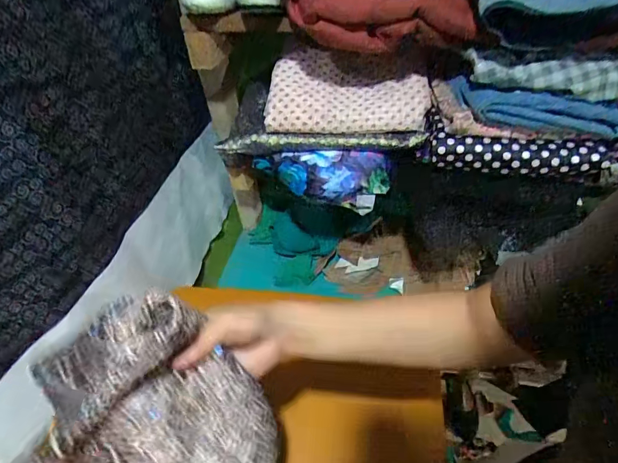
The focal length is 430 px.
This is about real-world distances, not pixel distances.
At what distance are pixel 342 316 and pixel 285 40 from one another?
44.3 centimetres

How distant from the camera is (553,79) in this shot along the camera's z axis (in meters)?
0.520

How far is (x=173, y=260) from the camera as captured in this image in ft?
3.004

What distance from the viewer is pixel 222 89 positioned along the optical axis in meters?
0.774

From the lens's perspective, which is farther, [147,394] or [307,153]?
[307,153]

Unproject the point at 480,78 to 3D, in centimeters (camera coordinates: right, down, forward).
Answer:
(21.7, -19.3, 53.9)

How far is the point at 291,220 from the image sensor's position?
0.954 metres

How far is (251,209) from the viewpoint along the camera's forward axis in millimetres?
960

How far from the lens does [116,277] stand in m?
0.674

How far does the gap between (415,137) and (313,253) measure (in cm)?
36.3

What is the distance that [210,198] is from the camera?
946 mm

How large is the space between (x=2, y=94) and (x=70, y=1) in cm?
16.6

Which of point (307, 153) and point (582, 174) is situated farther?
point (307, 153)

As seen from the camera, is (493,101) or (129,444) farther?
(493,101)

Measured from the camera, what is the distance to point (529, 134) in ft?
1.877

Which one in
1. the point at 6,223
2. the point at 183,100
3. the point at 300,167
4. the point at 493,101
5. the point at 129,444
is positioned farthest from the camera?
the point at 183,100

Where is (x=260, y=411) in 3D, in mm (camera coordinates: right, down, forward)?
(-43, 161, 380)

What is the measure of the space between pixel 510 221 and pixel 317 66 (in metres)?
0.388

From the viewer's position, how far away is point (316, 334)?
0.391 meters

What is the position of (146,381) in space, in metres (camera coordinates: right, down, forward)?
(-0.122, 0.113, 0.321)

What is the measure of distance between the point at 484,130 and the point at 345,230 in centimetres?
44.1

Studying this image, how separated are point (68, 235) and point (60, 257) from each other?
0.029m

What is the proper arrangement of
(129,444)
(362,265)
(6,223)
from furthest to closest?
1. (362,265)
2. (6,223)
3. (129,444)
